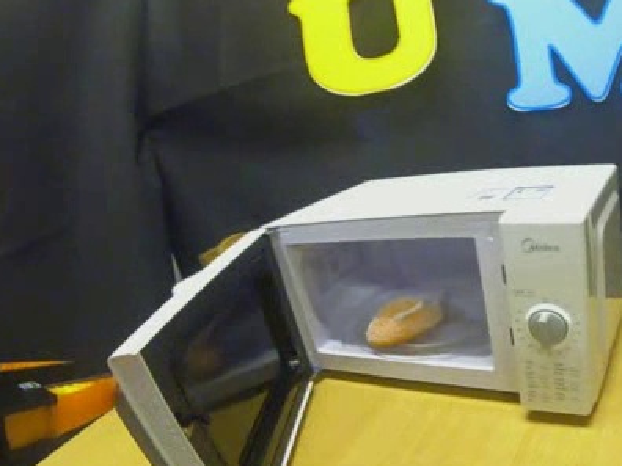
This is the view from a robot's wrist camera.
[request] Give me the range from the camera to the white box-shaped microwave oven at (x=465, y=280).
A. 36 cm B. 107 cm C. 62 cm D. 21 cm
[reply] C
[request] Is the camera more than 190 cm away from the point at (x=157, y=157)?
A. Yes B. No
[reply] B
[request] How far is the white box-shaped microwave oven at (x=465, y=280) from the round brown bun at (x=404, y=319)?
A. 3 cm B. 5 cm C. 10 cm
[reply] C
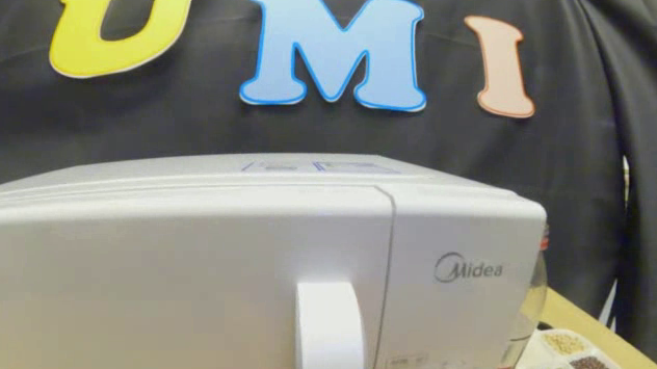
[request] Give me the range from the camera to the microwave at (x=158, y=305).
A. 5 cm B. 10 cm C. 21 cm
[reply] B
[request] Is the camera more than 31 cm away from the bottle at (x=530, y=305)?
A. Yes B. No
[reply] B
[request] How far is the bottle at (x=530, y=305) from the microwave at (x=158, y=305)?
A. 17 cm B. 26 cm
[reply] B
